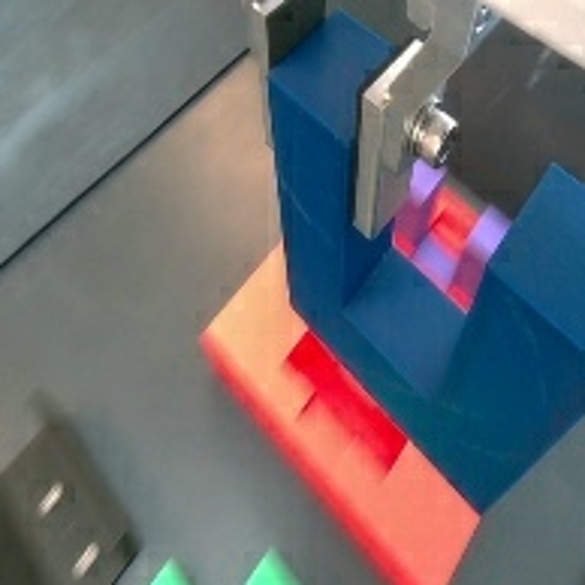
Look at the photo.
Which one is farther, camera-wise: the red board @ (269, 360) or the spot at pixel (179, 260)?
The spot at pixel (179, 260).
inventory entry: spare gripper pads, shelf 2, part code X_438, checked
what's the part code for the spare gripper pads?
the part code is X_438.
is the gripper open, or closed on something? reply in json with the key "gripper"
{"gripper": "closed"}
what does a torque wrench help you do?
it helps you tighten a bolt to a set torque.
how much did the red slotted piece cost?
can't tell from a photo
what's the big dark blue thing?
it's a u-shaped block with a smooth finish.
